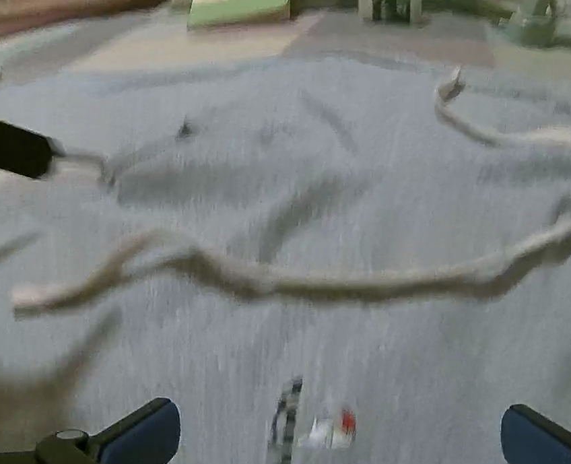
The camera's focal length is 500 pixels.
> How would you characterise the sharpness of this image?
The image is rather soft and blurry.
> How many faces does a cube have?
Six faces
> How far is point 325,328 from where the picture was taken (inches)?
roughly 8.1 inches
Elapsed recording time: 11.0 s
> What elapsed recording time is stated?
11.0 s
> Can you tell how far the drawstring at 291,282 is from the camera (inches)?
roughly 9.1 inches
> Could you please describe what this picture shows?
A grey fabric item with pale cords lying across it is seen from close range, with dark blue rounded tips at the lower corners and some blurred objects in the background.
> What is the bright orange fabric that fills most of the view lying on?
The fabric that fills most of the view is grey, not bright orange.
